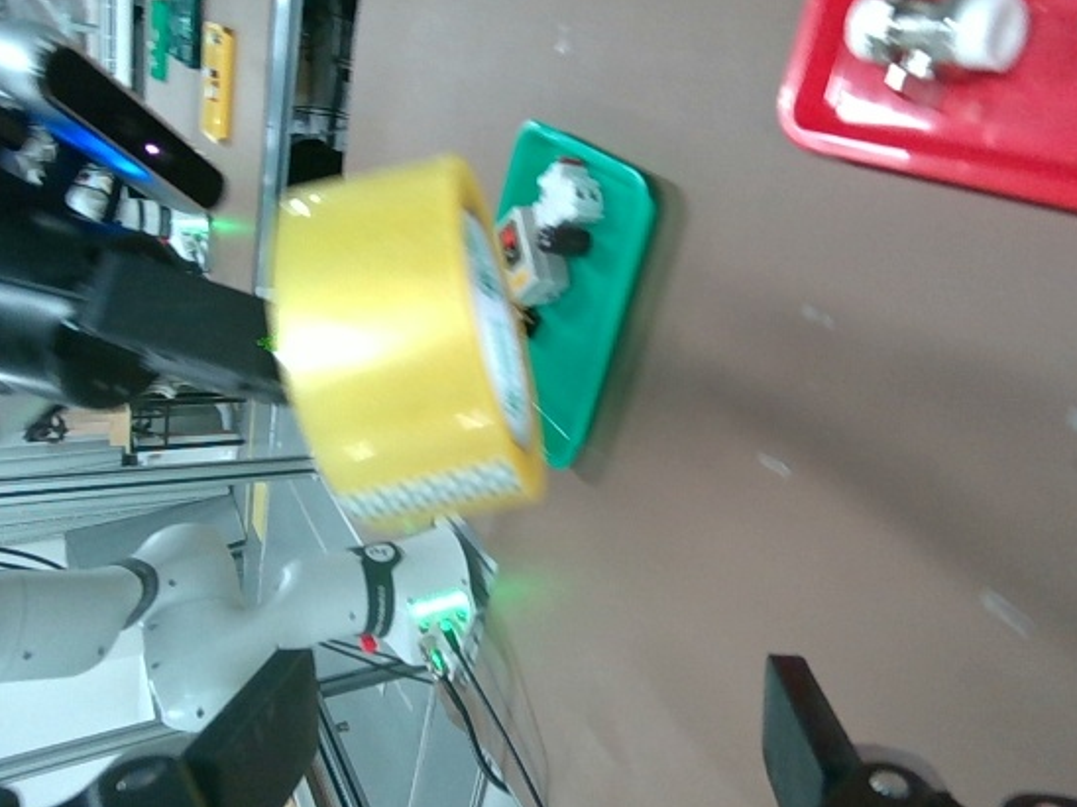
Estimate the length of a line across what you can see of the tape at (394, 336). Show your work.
True size ≈ 9.6 cm
Edges: (363, 176), (429, 517)
Size in pixels = √((429 - 363)² + (517 - 176)²) = 347 px
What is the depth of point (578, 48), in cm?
82.6
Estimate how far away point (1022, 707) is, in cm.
47.4
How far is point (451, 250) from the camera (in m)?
0.187
